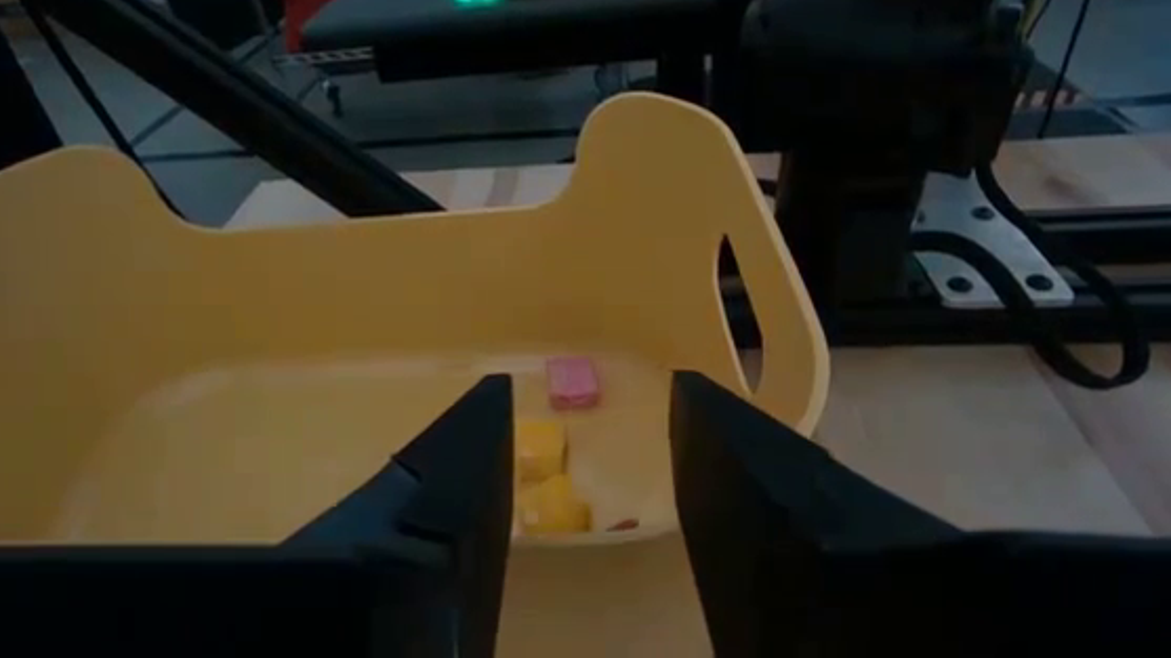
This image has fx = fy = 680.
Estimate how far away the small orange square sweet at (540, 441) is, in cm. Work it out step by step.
True span: about 2.4 cm
Edge pixels: (540, 419), (540, 480)
Apparent span = 480 - 419 = 61 px
Depth = focal length * true span / apparent span = 680 * 2.4 / 61 = 26.8 cm
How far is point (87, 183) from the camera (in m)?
0.27
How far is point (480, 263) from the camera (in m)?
0.29
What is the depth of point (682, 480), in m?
0.09
